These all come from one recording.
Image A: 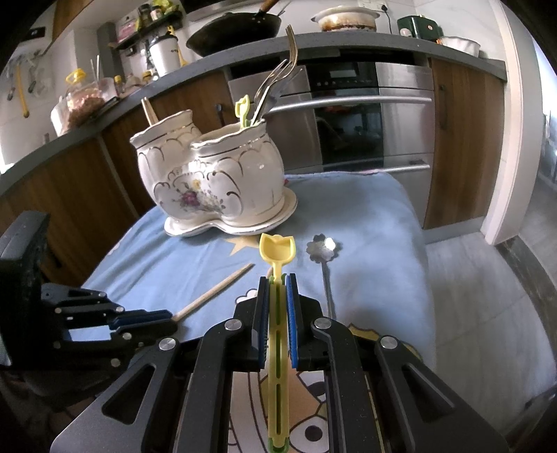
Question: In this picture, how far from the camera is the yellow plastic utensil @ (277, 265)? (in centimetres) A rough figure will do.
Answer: 14 centimetres

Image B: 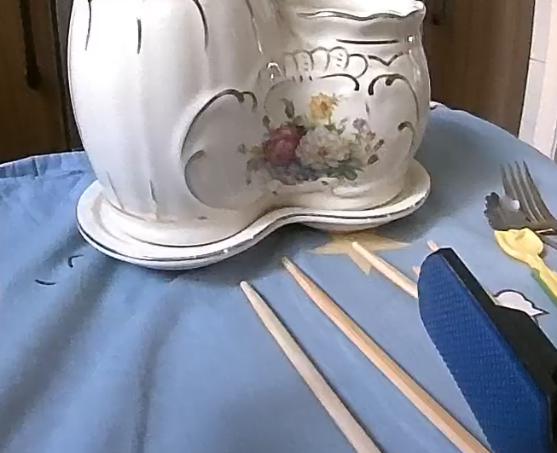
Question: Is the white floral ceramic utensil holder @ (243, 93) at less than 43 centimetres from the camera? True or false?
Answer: true

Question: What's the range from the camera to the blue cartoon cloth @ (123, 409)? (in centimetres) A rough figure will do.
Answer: 17 centimetres

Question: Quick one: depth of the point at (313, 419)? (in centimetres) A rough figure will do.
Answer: 17 centimetres

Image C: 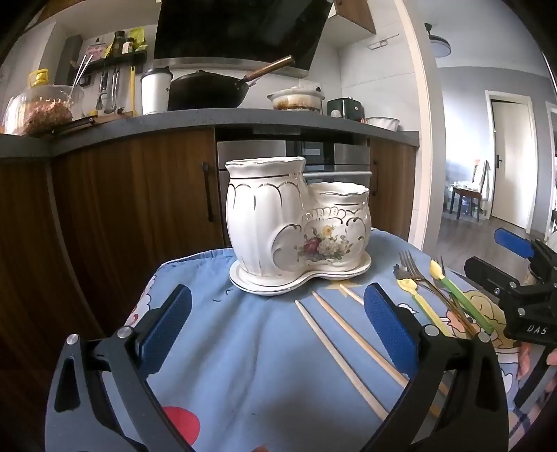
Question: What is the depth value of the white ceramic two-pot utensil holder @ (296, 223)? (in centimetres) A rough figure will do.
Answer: 20 centimetres

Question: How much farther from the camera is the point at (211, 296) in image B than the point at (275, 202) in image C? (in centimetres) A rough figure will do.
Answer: 3 centimetres

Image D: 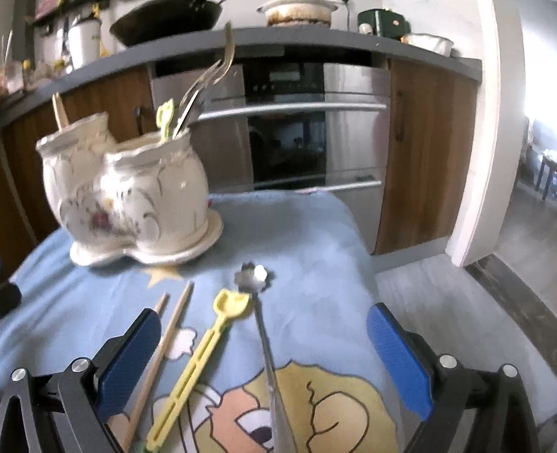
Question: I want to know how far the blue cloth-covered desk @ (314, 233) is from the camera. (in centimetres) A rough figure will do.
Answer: 26 centimetres

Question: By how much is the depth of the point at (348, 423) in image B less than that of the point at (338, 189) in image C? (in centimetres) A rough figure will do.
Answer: 10 centimetres

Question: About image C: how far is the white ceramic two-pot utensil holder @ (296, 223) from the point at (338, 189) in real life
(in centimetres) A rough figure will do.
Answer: 11 centimetres

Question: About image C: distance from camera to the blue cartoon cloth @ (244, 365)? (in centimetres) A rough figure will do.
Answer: 15 centimetres

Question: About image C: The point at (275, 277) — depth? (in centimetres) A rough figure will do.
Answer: 23 centimetres

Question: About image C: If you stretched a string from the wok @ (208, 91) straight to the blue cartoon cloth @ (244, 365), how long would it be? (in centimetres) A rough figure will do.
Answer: 75 centimetres

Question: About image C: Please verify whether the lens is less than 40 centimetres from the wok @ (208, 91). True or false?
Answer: false

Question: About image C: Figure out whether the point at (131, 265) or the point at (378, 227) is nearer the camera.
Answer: the point at (131, 265)

